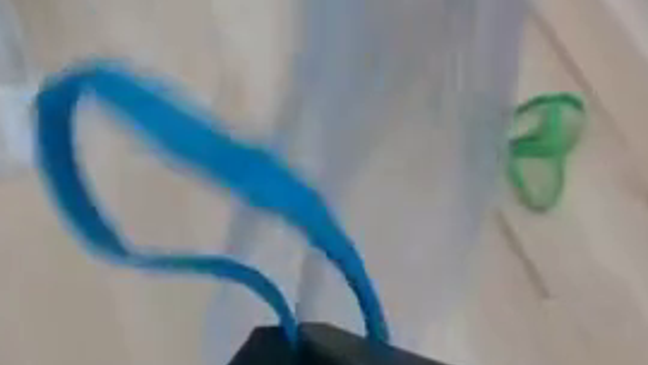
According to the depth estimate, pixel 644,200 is 406 millimeters from the camera.
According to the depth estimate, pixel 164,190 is 360 millimeters from the camera.
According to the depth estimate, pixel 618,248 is 387 millimeters from the camera.
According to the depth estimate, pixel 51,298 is 321 millimeters from the camera.
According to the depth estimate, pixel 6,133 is 361 millimeters from the camera.
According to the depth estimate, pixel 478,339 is 348 millimeters from the camera.
